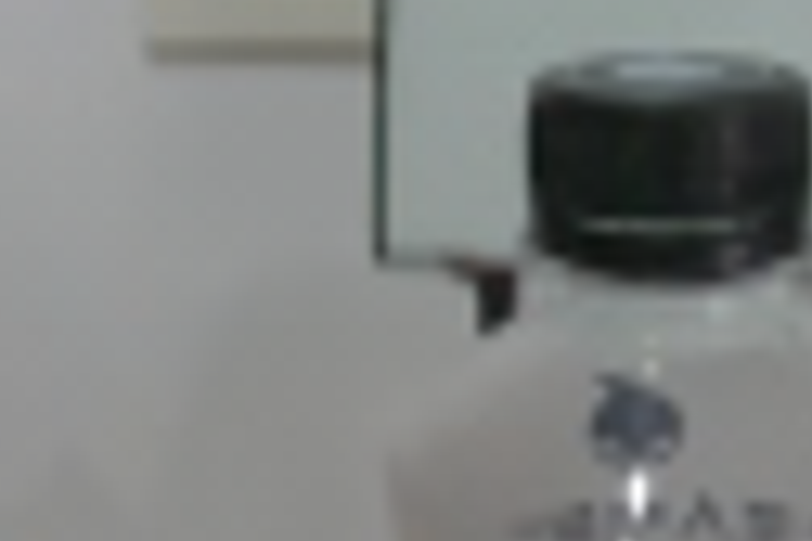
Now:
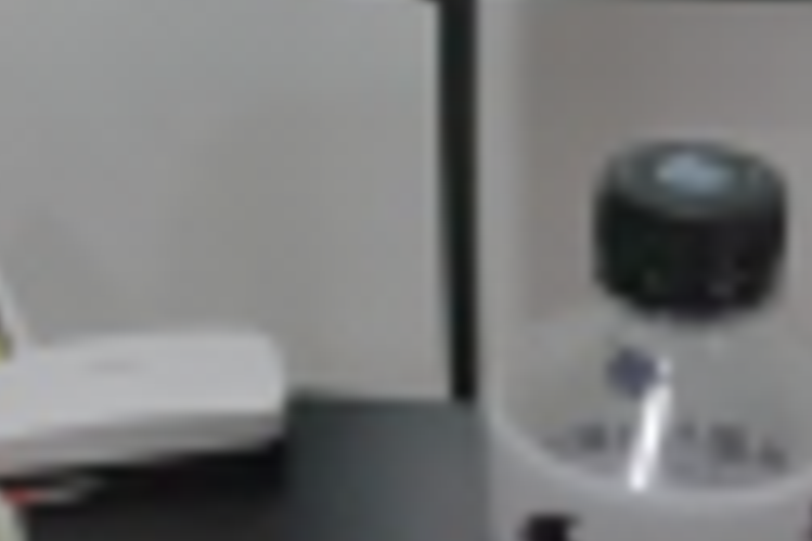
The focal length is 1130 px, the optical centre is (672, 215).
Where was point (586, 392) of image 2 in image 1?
moved
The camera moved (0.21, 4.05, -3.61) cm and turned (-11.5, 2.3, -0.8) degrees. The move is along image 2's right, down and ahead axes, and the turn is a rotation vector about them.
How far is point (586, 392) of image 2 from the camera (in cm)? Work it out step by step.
Same point in image 1: it moved, so can't triangulate
Estimated depth ≈ 17.4 cm
